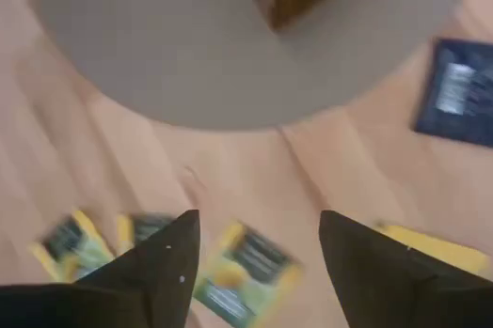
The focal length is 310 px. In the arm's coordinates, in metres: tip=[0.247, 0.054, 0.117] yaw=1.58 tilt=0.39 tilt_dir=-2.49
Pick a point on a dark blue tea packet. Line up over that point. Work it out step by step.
Dark blue tea packet: at (480, 100)
Where the gripper would land: (288, 187)
Error right in the image ≈ 0.127 m
Error up in the image ≈ 0.063 m
Image right, in the arm's axes = (cos(yaw), sin(yaw)) = (cos(1.58), sin(1.58)) = (-0.009, 1.000)
Image up, in the arm's axes = (-sin(yaw), cos(yaw)) = (-1.000, -0.009)
Move = error right × image right + error up × image up = 0.127 × (-0.009, 1.000) + 0.063 × (-1.000, -0.009) = (-0.064, 0.126) m
Target = tip + move = (0.247, 0.054) + (-0.064, 0.126) = (0.183, 0.180) m
Distance to move = √((-0.064)² + 0.126²) = 0.141 m
Lined up before moving (within 0.02 m)? 0.141 ≥ 0.02, so no
